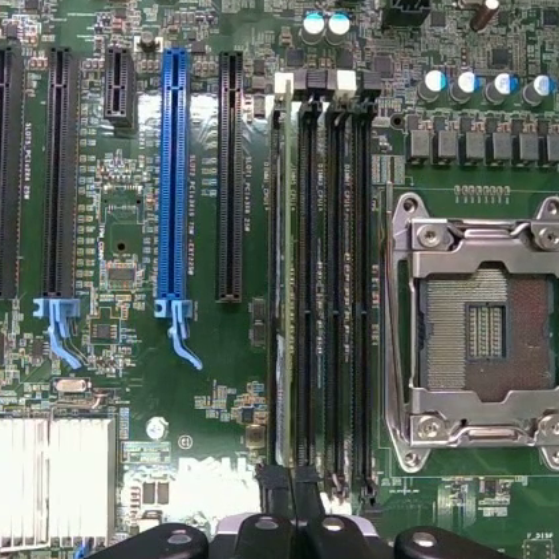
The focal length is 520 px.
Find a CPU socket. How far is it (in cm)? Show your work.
Location: (493, 367)
Edge pixels: (492, 221), (494, 447)
Apparent span = √((494 - 492)² + (447 - 221)²) = 226 px
Real span ≈ 8.4 cm
Depth = focal length × real span / apparent span = 520 × 8.4 / 226 = 19.3 cm
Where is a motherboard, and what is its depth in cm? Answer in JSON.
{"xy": [194, 225], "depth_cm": 19.5}
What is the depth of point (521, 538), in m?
0.195
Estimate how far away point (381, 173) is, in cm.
19.9
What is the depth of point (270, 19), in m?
0.201
